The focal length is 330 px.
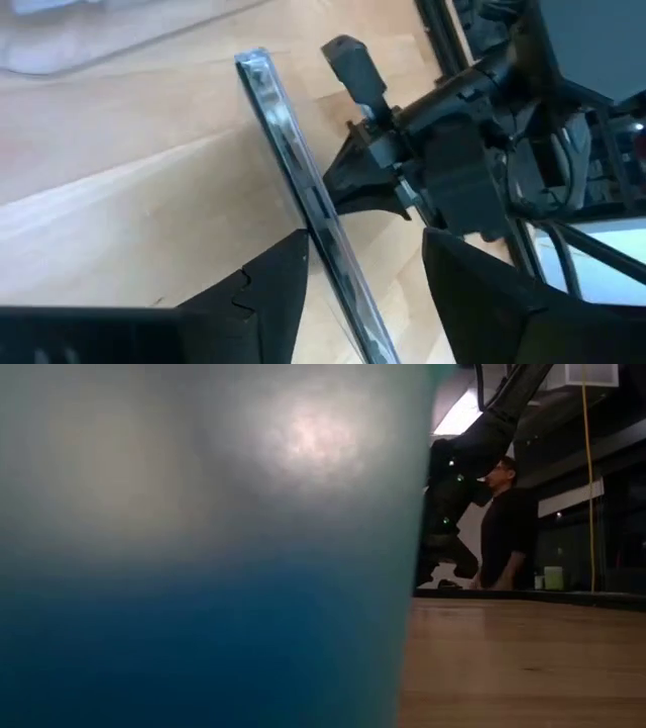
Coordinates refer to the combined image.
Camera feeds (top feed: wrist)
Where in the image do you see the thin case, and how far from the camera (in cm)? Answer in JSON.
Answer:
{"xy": [302, 192], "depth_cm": 12.2}

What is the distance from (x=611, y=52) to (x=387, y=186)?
136mm

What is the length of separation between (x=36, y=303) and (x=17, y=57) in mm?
118

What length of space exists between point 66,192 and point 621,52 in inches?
10.68

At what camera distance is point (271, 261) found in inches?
3.11

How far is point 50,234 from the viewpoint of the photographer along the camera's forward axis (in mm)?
153

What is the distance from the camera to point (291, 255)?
82 mm

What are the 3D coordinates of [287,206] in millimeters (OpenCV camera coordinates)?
(-30, 17, 258)

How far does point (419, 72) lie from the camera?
482mm

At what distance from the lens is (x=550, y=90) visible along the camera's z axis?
160mm

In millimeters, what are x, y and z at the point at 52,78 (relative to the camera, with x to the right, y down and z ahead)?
(-141, -55, 166)

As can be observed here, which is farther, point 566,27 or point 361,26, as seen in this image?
point 361,26

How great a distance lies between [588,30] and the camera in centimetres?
14.9

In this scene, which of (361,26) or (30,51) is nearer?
(30,51)

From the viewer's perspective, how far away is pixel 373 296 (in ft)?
1.02

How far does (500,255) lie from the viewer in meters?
0.55

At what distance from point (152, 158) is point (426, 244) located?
6.54 inches

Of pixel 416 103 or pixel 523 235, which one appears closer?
pixel 416 103
